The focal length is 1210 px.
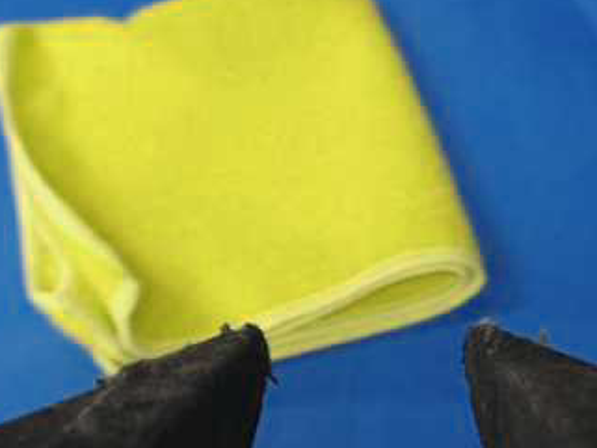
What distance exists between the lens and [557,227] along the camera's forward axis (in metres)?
0.385

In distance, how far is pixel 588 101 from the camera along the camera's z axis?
0.417 metres

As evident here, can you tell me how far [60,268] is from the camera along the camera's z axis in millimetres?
361

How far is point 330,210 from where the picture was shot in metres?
0.379

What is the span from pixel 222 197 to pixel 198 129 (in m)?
0.030

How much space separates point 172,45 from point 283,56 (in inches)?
1.52

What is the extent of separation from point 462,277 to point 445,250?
13 mm

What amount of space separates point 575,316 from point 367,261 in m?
0.066

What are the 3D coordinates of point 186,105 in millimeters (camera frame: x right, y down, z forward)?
(-37, -40, 413)

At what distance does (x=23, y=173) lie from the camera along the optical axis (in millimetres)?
383

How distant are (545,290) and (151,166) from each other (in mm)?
134

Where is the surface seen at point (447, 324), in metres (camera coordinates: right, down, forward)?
(0.046, 0.031, 0.368)

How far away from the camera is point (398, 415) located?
0.350m

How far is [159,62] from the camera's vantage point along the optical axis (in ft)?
1.386

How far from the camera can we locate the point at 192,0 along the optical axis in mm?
434

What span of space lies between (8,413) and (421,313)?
12.8 centimetres

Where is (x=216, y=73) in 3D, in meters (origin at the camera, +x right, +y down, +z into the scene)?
(-0.028, -0.051, 0.420)

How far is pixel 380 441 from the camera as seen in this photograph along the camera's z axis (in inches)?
13.61
